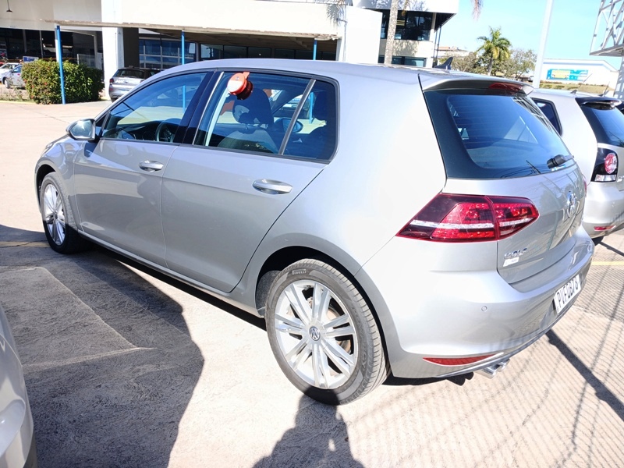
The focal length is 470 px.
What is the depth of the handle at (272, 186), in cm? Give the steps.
Endpoints: (252, 184), (291, 190)
Actual size ≈ 16.1 cm
Size in the image = √((291 - 252)² + (190 - 184)²) = 39 px
Distance = focal length × actual size / size in the image = 470 × 16.1 / 39 = 194.0 cm
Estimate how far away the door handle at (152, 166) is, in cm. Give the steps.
Endpoints: (138, 165), (163, 167)
Actual size ≈ 12.9 cm
Size in the image = √((163 - 138)² + (167 - 165)²) = 25 px
Distance = focal length × actual size / size in the image = 470 × 12.9 / 25 = 242.5 cm
